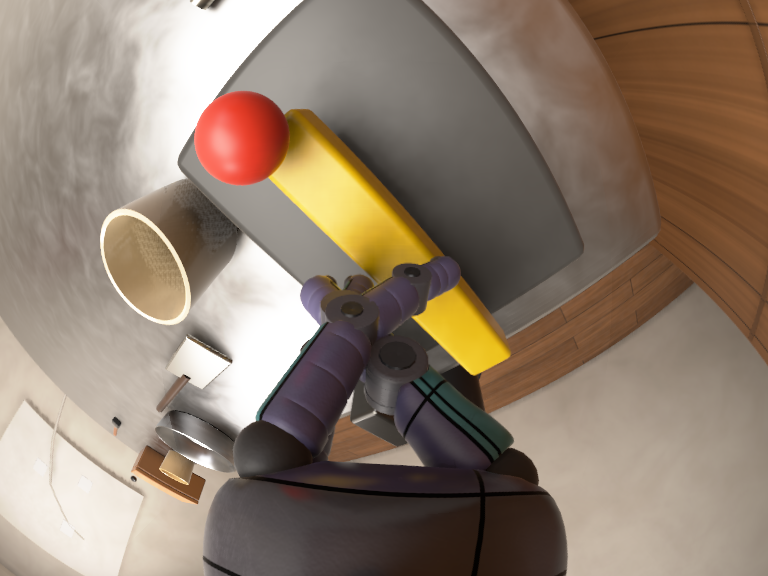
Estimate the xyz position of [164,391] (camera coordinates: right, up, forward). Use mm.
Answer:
(-375, -177, 374)

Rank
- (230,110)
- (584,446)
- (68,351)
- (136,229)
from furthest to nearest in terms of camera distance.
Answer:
(584,446)
(68,351)
(136,229)
(230,110)

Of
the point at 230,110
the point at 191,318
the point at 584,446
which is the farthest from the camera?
the point at 584,446

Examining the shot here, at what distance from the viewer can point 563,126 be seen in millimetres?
151

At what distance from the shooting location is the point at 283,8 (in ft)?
0.379

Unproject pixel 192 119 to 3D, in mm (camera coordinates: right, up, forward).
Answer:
(-142, 125, 157)

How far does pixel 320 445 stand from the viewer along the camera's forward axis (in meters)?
0.040

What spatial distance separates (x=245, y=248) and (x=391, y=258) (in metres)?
0.165

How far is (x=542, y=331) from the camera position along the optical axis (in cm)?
135.4

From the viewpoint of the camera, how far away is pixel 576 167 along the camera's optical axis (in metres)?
0.166

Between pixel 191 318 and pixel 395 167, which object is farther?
pixel 191 318

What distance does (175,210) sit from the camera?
143 mm

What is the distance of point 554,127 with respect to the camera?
0.500ft

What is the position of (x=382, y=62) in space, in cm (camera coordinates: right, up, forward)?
(-0.1, 9.5, 9.6)

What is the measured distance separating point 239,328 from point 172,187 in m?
0.158

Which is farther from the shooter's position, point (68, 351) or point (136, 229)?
point (68, 351)

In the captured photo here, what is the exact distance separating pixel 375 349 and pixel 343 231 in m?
0.050

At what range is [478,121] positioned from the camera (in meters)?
0.108

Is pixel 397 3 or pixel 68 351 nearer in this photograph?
pixel 397 3

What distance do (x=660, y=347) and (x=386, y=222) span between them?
1966mm

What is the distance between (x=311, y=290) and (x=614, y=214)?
0.241 metres

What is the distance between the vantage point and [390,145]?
118 mm

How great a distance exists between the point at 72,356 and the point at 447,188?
836mm
